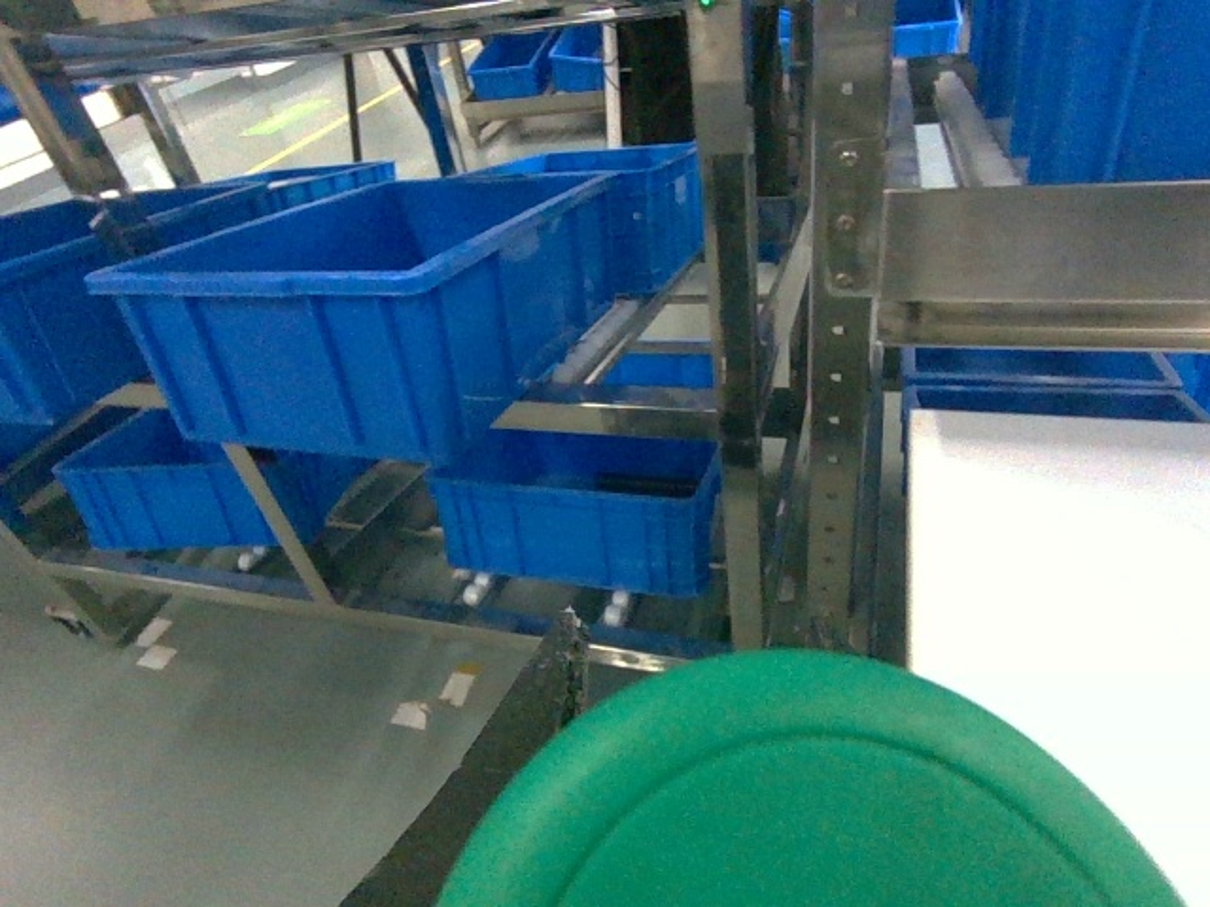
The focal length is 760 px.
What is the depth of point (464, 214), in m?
1.014
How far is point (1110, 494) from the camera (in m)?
0.470
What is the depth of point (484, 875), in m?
0.058
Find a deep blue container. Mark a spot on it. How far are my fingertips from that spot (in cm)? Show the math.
Where the fingertips would meet: pixel (688, 636), depth ≈ 10.1 cm
Deep blue container: pixel (564, 509), depth ≈ 106.9 cm
Forward = object depth − fingertip depth = 106.9 − 10.1 = 96.8 cm
Right of the fingertips ≈ -8.9 cm
Down from the fingertips ≈ 3.9 cm
Distance = √(forward² + right² + down²) = √(96.8² + (-8.9)² + 3.9²) = 97.3 cm
